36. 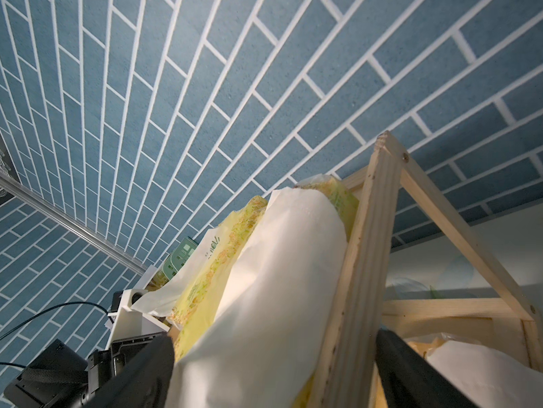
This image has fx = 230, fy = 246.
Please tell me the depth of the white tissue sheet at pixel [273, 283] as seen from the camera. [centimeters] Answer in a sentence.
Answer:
It's roughly 9.9 centimeters from the lens.
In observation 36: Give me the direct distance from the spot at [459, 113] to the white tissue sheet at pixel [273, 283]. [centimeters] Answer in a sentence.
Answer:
It comes to 30.5 centimeters.
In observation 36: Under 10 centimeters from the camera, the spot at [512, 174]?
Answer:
Nope.
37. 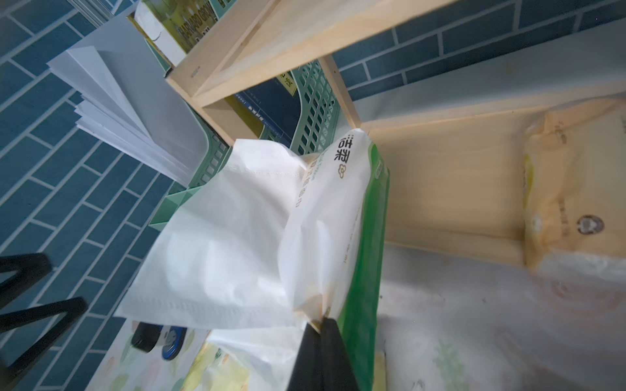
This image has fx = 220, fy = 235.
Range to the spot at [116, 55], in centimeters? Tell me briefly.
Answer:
Estimated at 34.8 centimeters.
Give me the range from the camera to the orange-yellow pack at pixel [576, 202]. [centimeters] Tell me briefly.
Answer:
13.7 centimeters.
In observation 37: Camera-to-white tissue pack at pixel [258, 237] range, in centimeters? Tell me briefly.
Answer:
Roughly 14.3 centimeters.
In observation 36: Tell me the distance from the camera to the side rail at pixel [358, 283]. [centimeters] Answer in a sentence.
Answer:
I'd estimate 10.2 centimeters.
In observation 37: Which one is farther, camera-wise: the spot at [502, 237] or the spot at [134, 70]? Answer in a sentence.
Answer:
It's the spot at [134, 70].
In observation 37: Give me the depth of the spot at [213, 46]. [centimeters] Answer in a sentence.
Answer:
I'd estimate 16.5 centimeters.
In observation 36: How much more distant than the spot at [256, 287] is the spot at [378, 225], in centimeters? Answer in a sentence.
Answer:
Depth difference is 2.4 centimeters.
